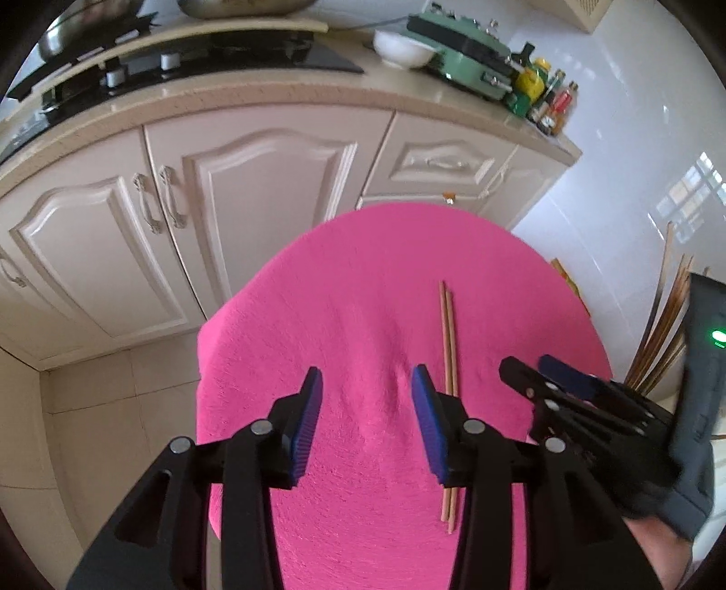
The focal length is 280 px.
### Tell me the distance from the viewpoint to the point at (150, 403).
approx. 27 inches

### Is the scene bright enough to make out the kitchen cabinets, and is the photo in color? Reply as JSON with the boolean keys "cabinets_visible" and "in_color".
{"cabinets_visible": true, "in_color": true}

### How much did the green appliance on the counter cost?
The photo can't show what the green appliance cost.

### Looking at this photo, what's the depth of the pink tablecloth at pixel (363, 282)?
approx. 10 inches

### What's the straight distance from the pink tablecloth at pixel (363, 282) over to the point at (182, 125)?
approx. 13 inches

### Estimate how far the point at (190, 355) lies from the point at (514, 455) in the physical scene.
approx. 39 inches

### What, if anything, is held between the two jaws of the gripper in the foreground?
Nothing; the jaws are open

